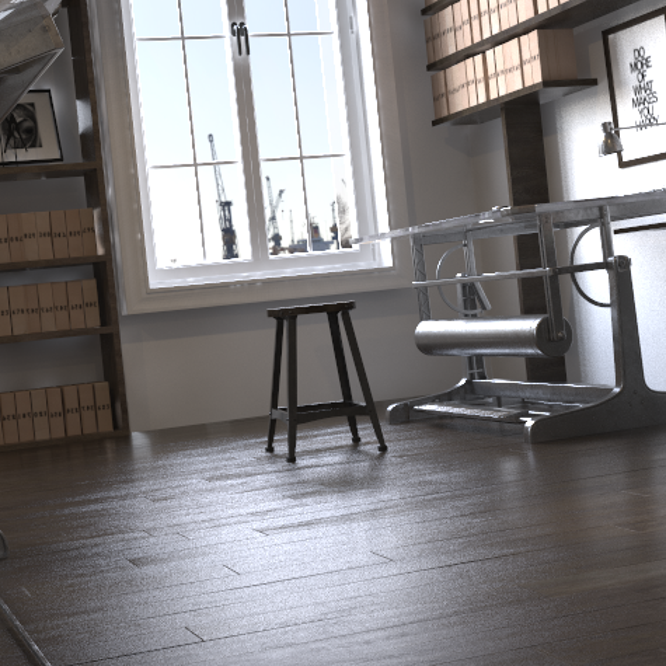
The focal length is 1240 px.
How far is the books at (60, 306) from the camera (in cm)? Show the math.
Opposite edges: (58, 282), (62, 330)
Actual size ≈ 22.3 cm
Size in the image = √((62 − 58)² + (330 − 282)²) = 48 px
Depth = focal length × actual size / size in the image = 1240 × 22.3 / 48 = 576.1 cm
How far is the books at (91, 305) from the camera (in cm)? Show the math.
Opposite edges: (88, 278), (92, 327)
Actual size ≈ 23.0 cm
Size in the image = √((92 − 88)² + (327 − 278)²) = 49 px
Depth = focal length × actual size / size in the image = 1240 × 23.0 / 49 = 582.0 cm
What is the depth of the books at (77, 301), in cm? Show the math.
Opposite edges: (73, 280), (77, 328)
Actual size ≈ 22.4 cm
Size in the image = √((77 − 73)² + (328 − 280)²) = 48 px
Depth = focal length × actual size / size in the image = 1240 × 22.4 / 48 = 578.7 cm
